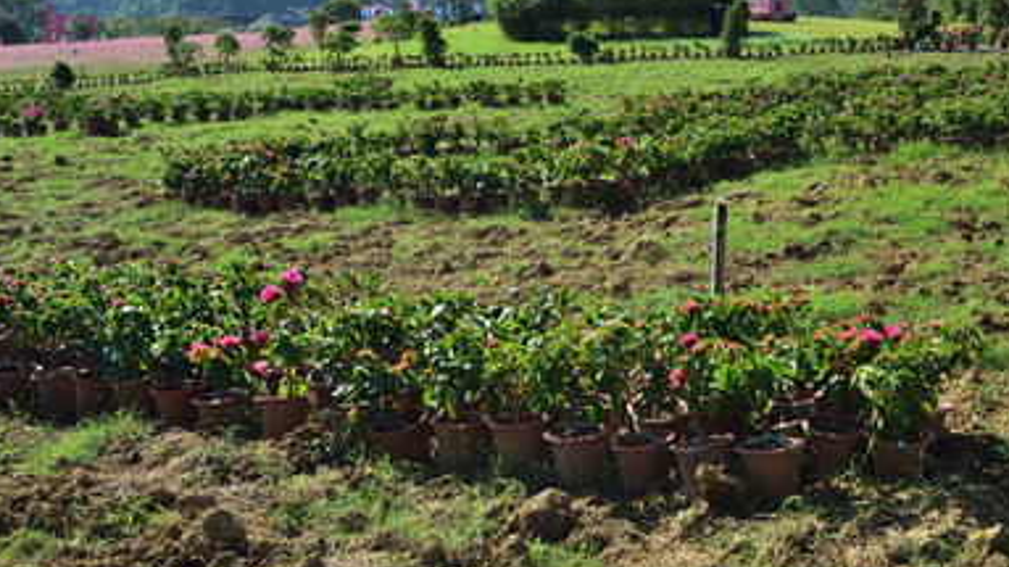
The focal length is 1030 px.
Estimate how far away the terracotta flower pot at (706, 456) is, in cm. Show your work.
Endpoints: (675, 465), (735, 447)
Real size ≈ 29.3 cm
Apparent size = sqrt((735 - 675)^2 + (465 - 447)^2) = 63 px
Distance = focal length * real size / apparent size = 1030 * 29.3 / 63 = 479.0 cm
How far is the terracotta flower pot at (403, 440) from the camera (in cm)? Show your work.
Endpoints: (369, 436), (429, 436)
Real size ≈ 31.4 cm
Apparent size = 429 - 369 = 60 px
Distance = focal length * real size / apparent size = 1030 * 31.4 / 60 = 539.0 cm
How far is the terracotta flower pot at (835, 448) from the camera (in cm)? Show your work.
Endpoints: (806, 442), (863, 442)
Real size ≈ 27.2 cm
Apparent size = 863 - 806 = 57 px
Distance = focal length * real size / apparent size = 1030 * 27.2 / 57 = 491.5 cm
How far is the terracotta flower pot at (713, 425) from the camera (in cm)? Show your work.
Endpoints: (689, 424), (744, 424)
Real size ≈ 27.2 cm
Apparent size = 744 - 689 = 55 px
Distance = focal length * real size / apparent size = 1030 * 27.2 / 55 = 509.4 cm
